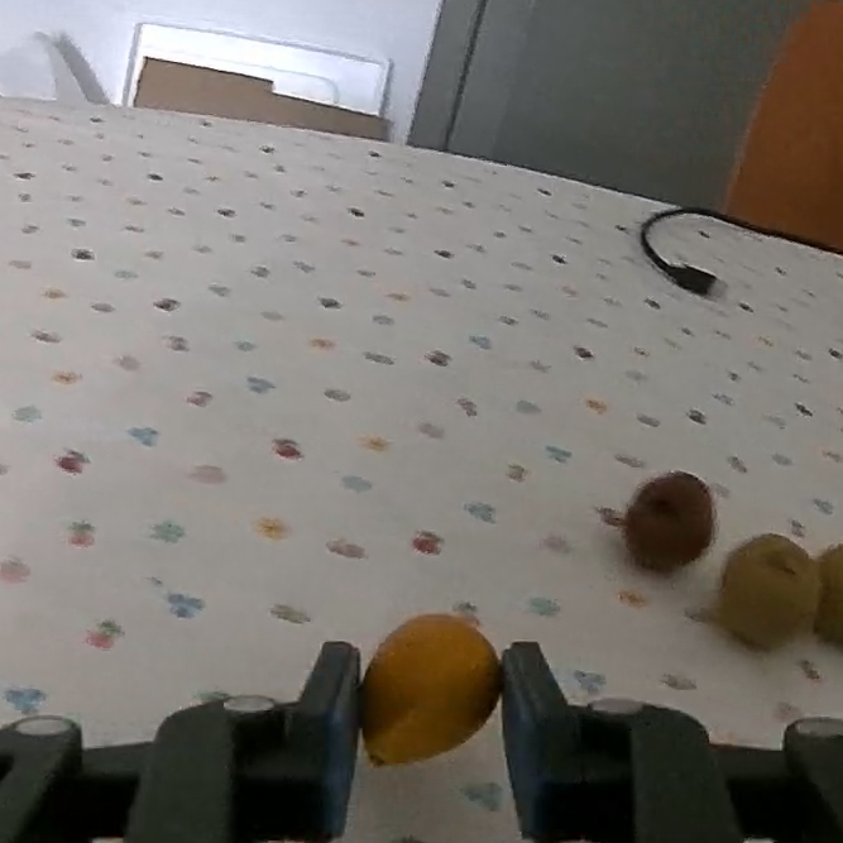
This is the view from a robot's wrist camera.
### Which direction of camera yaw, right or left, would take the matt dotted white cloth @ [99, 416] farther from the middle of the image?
Right.

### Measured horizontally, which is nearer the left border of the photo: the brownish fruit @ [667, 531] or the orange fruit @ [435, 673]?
The orange fruit.

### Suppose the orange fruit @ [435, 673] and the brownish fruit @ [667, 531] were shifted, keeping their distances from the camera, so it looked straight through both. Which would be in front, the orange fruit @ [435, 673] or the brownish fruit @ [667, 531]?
The orange fruit.

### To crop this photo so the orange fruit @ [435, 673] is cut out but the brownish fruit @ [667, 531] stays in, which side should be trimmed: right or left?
Left.

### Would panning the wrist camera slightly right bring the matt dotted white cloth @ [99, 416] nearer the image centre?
No.

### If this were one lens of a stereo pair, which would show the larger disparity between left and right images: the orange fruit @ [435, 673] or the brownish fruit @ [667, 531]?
The orange fruit.

